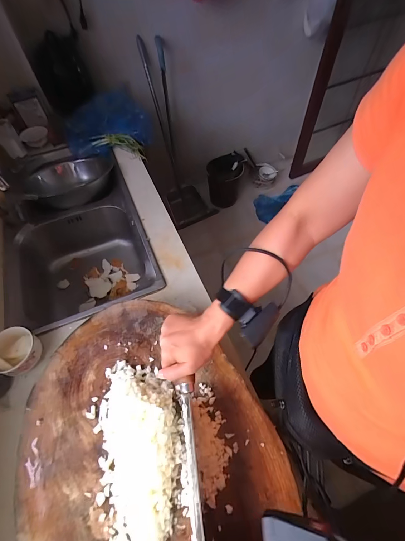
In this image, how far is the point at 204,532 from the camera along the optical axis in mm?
372

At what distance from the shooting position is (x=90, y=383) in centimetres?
49.4

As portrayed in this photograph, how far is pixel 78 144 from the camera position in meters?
1.059

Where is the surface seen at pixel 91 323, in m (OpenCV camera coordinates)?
(-0.235, 0.111, 0.565)

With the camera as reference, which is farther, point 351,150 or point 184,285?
point 184,285

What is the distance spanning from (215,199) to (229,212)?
0.162m

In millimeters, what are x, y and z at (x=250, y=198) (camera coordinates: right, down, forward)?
(344, -510, 1907)

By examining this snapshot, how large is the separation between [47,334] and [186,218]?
129.5cm

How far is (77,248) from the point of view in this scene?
3.198 feet

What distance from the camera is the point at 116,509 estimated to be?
0.394 m

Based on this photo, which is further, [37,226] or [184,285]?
[37,226]

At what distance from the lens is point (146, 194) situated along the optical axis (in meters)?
0.912

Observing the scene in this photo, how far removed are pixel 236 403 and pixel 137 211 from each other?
649mm

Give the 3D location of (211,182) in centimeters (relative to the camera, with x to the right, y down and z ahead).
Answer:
(5.7, -54.3, 166.6)

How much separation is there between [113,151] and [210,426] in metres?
0.995

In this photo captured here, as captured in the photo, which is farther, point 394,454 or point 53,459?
point 53,459

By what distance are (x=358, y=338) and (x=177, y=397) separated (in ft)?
1.061

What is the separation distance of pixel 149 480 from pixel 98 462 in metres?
0.095

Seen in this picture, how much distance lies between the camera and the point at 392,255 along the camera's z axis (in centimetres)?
22.7

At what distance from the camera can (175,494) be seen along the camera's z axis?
0.403 m

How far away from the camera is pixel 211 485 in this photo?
40.1cm

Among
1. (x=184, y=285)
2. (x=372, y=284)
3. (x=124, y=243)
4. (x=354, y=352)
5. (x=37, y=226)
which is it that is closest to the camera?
(x=372, y=284)

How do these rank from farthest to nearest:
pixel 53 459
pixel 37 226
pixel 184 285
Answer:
pixel 37 226, pixel 184 285, pixel 53 459
